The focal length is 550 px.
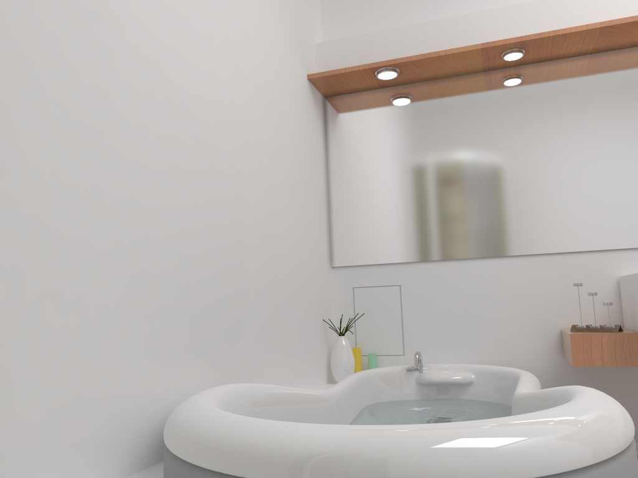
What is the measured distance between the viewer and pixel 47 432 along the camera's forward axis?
1019 millimetres

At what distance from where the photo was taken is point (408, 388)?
7.97 feet

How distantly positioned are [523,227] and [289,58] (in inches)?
50.8

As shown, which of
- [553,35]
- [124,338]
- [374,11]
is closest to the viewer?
[124,338]

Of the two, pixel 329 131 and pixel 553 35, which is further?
pixel 329 131

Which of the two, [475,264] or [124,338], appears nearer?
[124,338]

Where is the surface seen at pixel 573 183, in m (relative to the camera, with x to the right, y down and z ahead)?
(1.13, -0.24, 2.45)

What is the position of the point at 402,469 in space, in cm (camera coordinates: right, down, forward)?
(12, 33, 80)

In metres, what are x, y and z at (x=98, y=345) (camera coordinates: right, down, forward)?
(-0.46, 0.22, 1.16)

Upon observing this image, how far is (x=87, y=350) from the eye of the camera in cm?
113

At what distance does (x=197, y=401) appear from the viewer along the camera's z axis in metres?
1.19

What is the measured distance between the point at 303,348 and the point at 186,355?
892 millimetres

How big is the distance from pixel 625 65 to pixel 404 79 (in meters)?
0.97

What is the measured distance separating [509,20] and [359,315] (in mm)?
1529

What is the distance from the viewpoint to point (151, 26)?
4.71 ft

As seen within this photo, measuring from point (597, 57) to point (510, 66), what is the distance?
367mm

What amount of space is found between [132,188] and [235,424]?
25.1 inches

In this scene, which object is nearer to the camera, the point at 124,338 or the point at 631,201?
the point at 124,338

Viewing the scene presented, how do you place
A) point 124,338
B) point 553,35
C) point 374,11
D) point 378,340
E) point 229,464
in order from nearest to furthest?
point 229,464, point 124,338, point 553,35, point 378,340, point 374,11

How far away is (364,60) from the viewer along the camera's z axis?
2692mm

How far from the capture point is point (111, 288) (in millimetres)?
1215

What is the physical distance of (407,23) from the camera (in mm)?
2785

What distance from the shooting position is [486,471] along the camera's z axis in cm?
80
